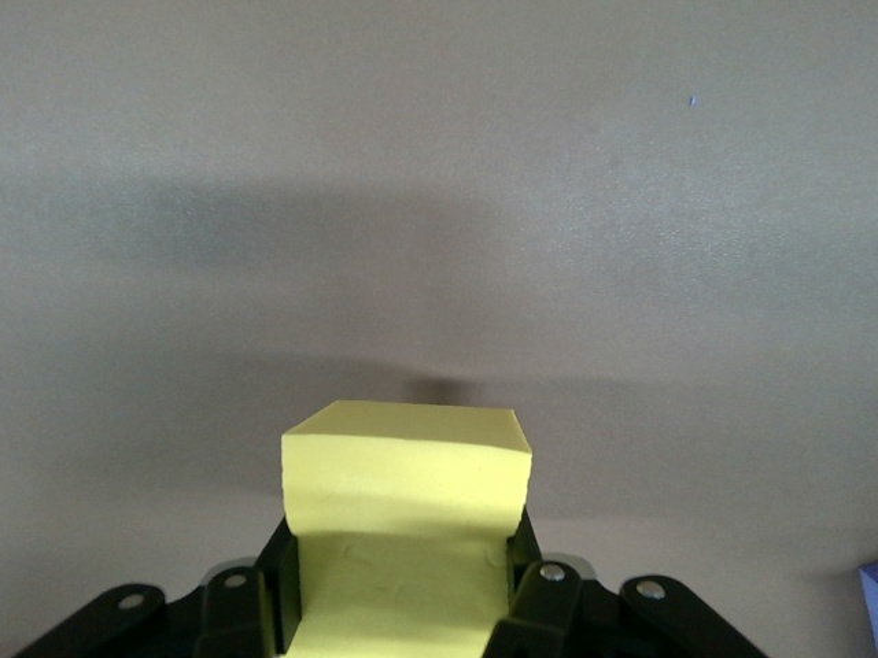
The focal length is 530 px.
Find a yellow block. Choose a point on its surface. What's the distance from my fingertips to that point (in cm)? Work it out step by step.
Where the fingertips would meet: pixel (407, 524), depth ≈ 16.4 cm
Yellow block: pixel (404, 494), depth ≈ 13.1 cm
Forward = object depth - fingertip depth = 13.1 - 16.4 = -3.3 cm
Right of the fingertips ≈ 0.1 cm
Down from the fingertips ≈ -1.9 cm
Total distance = √(forward² + right² + down²) = √((-3.3)² + 0.1² + (-1.9)²) = 3.8 cm
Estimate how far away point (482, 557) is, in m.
0.132
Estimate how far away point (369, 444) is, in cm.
13.0
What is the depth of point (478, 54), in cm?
19.9
